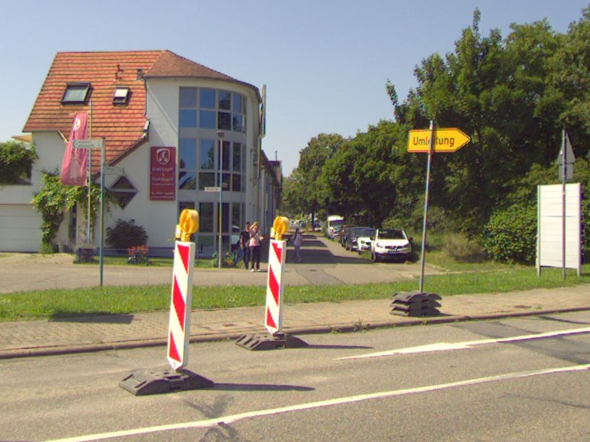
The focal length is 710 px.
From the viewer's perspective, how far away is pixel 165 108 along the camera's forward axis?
32.7 meters

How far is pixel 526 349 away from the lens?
8692 millimetres

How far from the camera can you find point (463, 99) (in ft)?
94.8

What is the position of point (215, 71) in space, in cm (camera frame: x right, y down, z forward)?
(-386, -684, 3354)

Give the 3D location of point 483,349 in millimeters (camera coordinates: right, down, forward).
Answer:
(2098, 1393, 8470)

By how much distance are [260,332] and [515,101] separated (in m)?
22.7

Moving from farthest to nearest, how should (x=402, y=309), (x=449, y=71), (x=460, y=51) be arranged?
(x=449, y=71) > (x=460, y=51) > (x=402, y=309)

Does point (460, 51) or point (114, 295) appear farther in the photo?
point (460, 51)

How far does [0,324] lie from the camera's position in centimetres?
896

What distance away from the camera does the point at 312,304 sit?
38.5ft

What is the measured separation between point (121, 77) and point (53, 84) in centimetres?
346

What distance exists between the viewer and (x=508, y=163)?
29.8m

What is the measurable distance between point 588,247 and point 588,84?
6.08 m

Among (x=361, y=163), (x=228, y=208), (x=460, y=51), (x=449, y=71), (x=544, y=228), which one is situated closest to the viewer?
(x=544, y=228)

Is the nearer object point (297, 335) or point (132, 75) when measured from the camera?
point (297, 335)

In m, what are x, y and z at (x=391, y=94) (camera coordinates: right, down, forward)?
(4.19, -5.46, 32.57)

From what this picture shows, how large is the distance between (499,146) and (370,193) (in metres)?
12.6

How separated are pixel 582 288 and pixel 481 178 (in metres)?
15.4

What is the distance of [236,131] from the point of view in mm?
34710

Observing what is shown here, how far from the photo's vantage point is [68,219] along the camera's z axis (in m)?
32.8

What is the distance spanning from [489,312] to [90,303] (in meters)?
6.44

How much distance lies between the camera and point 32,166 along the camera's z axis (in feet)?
107

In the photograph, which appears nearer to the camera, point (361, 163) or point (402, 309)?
point (402, 309)
